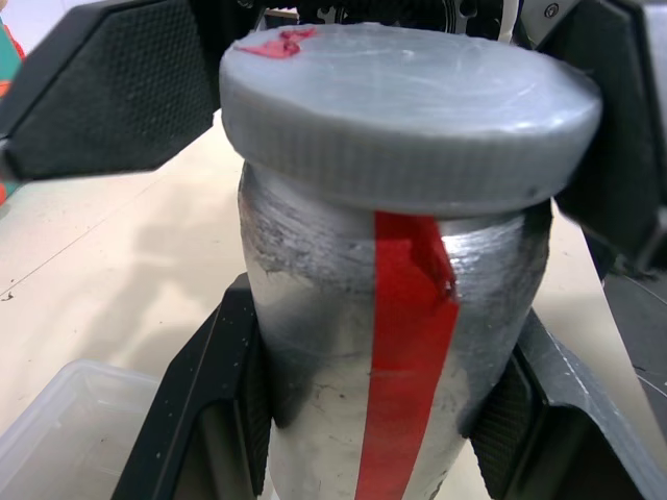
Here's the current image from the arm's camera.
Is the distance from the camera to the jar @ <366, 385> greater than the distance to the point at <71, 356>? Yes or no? no
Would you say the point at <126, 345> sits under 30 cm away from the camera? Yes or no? yes
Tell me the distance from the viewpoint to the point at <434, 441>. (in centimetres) 6.7 cm
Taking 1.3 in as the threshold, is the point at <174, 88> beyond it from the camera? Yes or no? yes
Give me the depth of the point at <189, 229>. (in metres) 0.330 m
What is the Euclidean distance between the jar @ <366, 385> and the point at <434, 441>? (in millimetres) 18 mm
